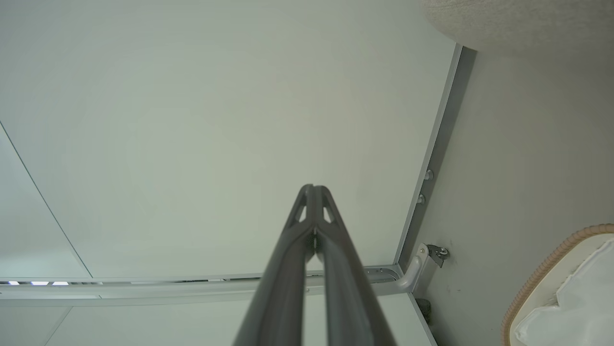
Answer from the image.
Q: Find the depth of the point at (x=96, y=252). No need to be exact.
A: 31 in from the camera.
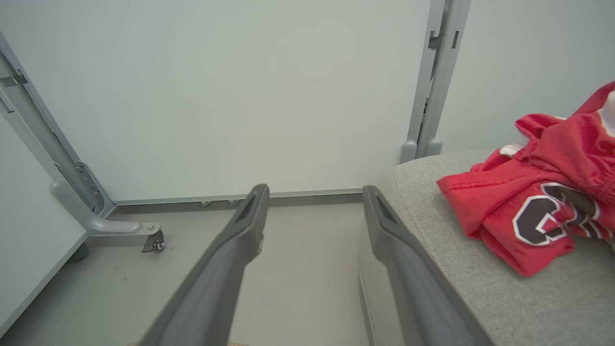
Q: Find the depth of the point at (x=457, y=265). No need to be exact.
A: 9 in from the camera.
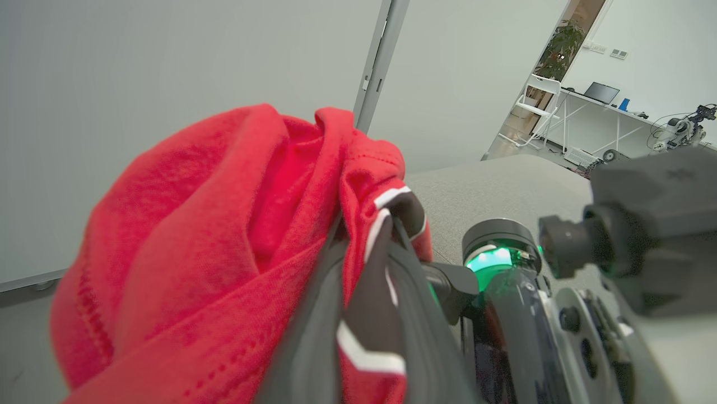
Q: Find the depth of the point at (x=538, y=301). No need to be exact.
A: 4 in from the camera.
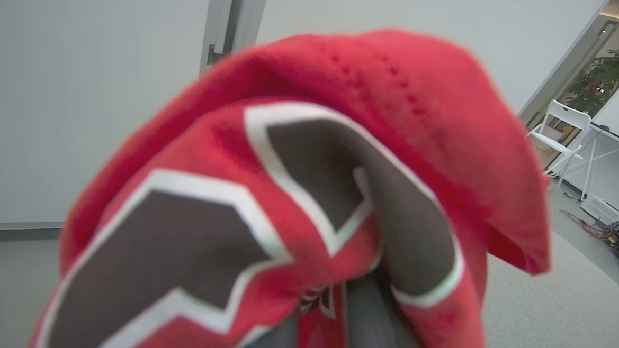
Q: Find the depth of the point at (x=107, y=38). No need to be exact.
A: 15 in from the camera.
